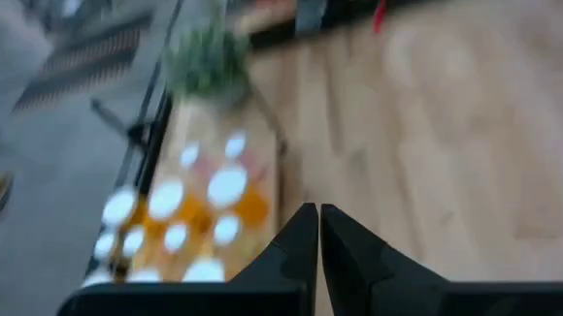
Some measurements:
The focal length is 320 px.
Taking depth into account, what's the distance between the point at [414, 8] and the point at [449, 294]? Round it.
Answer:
~60 cm
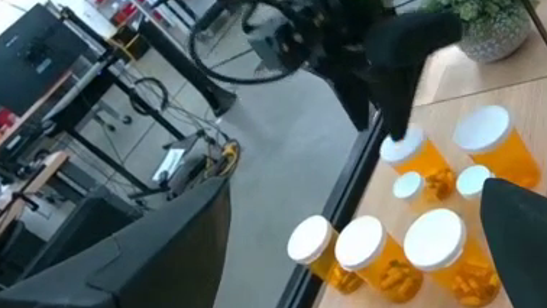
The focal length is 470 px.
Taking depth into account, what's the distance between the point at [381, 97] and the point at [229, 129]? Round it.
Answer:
~342 cm
